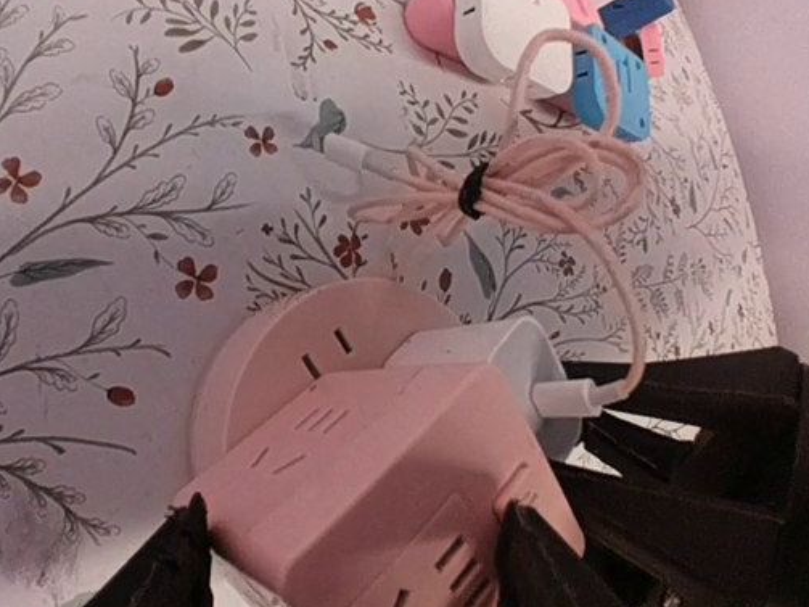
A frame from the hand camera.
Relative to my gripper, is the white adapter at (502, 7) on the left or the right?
Right
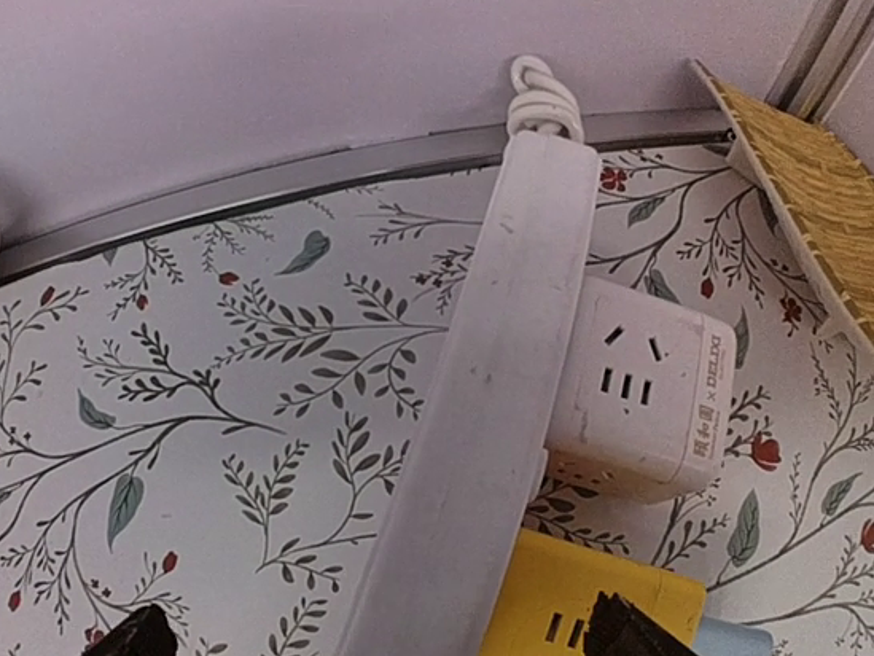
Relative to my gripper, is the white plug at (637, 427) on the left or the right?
Right
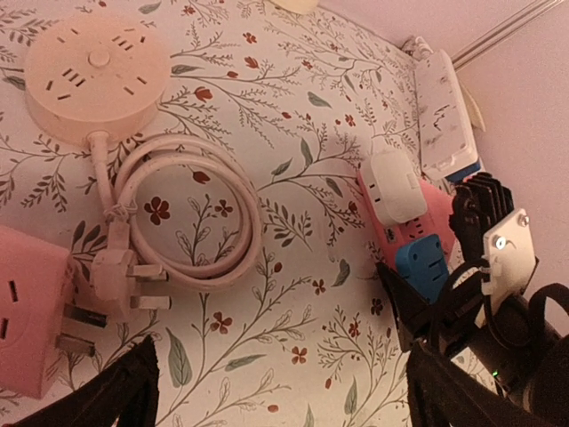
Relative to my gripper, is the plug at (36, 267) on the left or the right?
Left
